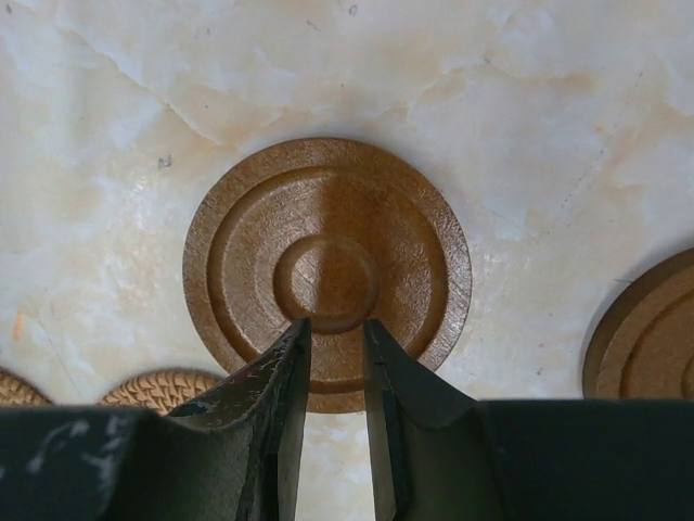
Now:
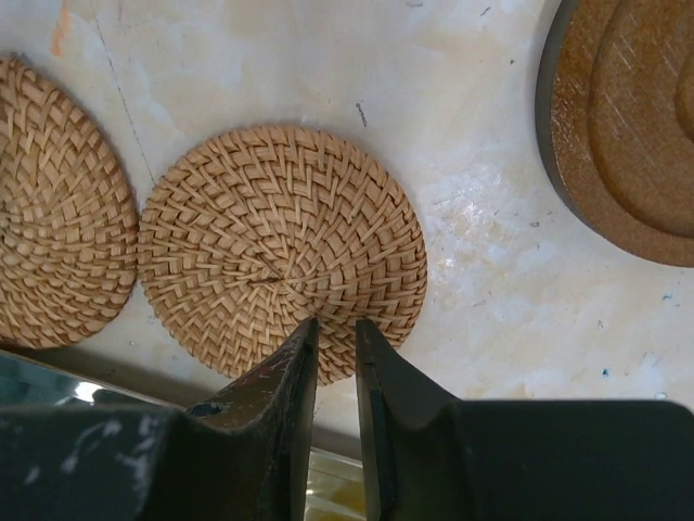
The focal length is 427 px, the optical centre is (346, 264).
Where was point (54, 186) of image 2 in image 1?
hidden
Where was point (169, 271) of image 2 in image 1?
hidden
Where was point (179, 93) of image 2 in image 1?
[96, 354]
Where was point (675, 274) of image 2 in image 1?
hidden
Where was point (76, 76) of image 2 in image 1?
[29, 350]
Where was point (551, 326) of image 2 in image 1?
hidden
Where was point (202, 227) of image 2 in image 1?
hidden
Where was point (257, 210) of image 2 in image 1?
hidden
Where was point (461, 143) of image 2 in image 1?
hidden
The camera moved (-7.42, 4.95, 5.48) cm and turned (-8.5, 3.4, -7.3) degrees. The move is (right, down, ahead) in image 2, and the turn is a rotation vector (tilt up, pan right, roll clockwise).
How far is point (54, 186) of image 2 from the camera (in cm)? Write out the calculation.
Same point in image 1: hidden, so can't triangulate
Depth: about 13.9 cm
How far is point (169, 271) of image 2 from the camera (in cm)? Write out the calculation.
Same point in image 1: hidden, so can't triangulate
Depth: about 14.9 cm
